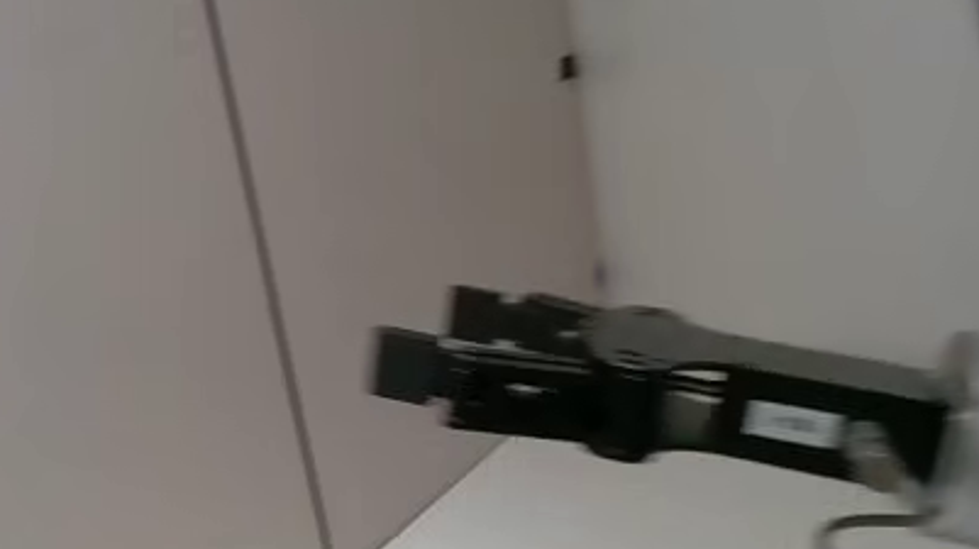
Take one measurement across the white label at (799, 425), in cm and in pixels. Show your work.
Physical size ~ 2.5 cm
Edges: (744, 416), (840, 433)
Size in the image = sqrt((840 - 744)**2 + (433 - 416)**2) = 97 px
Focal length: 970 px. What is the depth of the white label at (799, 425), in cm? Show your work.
Depth = focal length * physical size / size in the image = 970 * 2.5 / 97 = 25.0 cm
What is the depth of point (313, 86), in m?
0.53
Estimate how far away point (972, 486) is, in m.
0.24
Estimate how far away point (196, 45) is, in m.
0.46
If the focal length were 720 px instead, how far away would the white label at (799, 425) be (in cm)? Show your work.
Depth = focal length * physical size / size in the image = 720 * 2.5 / 97 = 18.6 cm
